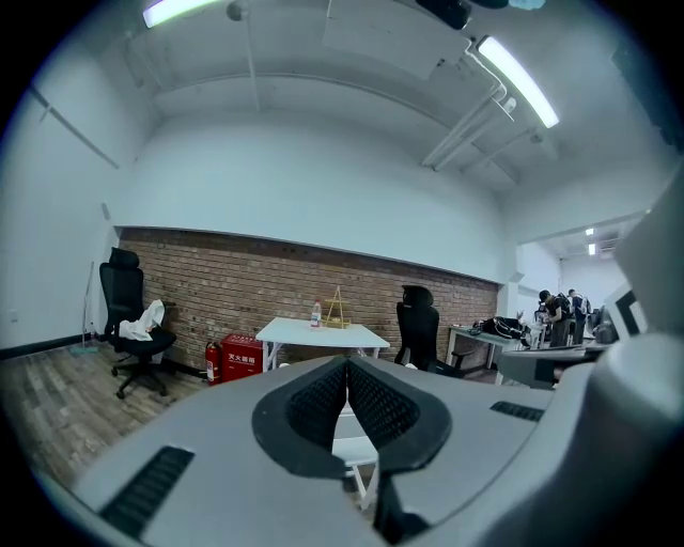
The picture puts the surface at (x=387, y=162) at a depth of 5.2 feet.
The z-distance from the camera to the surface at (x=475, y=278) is 6.4 feet.
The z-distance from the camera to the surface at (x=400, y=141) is 5.5 feet.
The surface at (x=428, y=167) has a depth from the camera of 5.7 feet.
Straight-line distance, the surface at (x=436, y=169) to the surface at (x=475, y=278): 5.3 feet.
